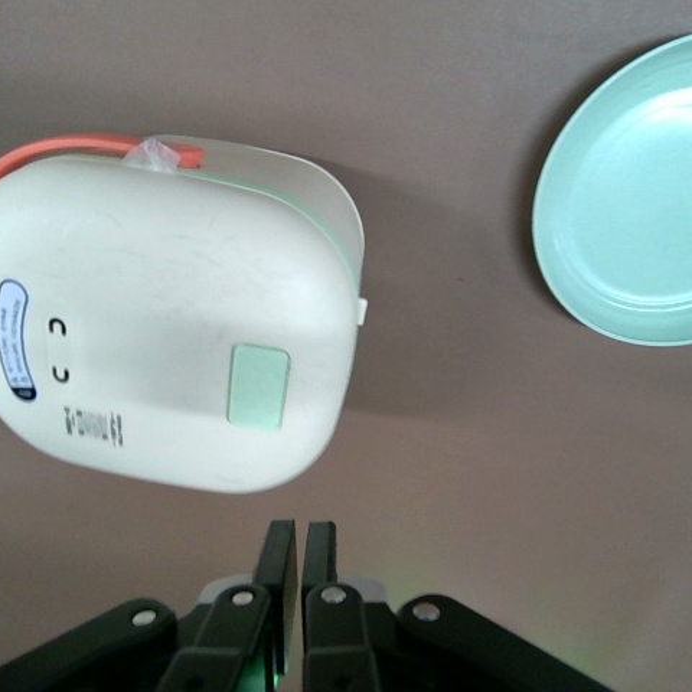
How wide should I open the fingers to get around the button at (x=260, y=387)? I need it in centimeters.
Roughly 2.6 centimeters.
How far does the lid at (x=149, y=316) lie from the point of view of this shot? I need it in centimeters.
Roughly 24.3 centimeters.
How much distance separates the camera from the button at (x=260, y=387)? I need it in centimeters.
Roughly 25.5 centimeters.
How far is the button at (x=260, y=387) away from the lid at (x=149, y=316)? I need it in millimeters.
Roughly 58 millimeters.
